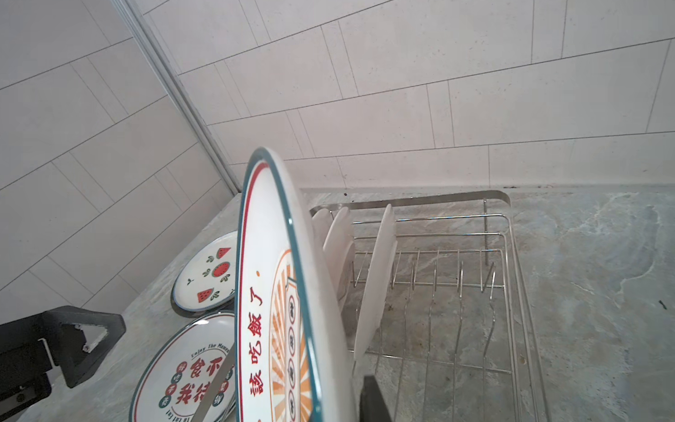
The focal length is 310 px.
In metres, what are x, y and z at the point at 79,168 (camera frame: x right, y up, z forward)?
(-0.561, 0.087, 0.677)

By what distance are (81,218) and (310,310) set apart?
822 mm

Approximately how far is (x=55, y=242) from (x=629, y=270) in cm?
99.2

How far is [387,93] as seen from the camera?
59.7 centimetres

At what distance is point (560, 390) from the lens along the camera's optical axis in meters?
0.312

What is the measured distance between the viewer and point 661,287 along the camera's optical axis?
35.5cm

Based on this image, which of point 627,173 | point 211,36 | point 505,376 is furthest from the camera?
point 211,36

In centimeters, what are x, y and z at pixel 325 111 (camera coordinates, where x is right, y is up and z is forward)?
(-2.9, 20.3, 68.5)

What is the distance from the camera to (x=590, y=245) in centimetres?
42.6

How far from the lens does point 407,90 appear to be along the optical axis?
1.891ft

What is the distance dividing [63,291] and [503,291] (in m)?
0.843

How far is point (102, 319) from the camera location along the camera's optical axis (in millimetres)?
256

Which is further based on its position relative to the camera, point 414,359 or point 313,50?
point 313,50

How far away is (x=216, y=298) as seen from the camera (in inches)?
22.84

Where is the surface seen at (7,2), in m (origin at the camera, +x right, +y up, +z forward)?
(-0.612, 0.365, 0.592)

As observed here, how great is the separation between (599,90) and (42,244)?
40.18 inches

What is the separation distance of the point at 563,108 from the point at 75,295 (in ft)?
3.269

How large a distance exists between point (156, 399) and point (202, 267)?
0.261 m

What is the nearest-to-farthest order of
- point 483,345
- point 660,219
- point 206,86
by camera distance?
point 483,345
point 660,219
point 206,86

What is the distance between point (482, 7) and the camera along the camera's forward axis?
45.2cm

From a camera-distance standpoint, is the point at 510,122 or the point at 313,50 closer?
the point at 510,122

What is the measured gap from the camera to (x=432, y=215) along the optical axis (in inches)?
22.87
